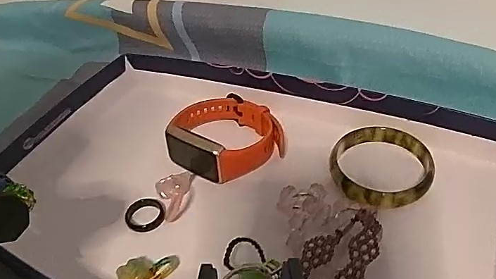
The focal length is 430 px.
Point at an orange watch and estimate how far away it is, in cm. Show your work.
Position in the image: (194, 151)
Edge pixels: (173, 161), (272, 114)
Span in pixels = √((272 - 173)² + (161 - 114)²) = 110 px
Actual span ≈ 6.6 cm
Depth = focal length × actual span / span in pixels = 430 × 6.6 / 110 = 25.8 cm
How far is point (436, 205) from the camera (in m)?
0.221
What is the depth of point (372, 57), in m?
0.302
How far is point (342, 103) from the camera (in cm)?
26.8
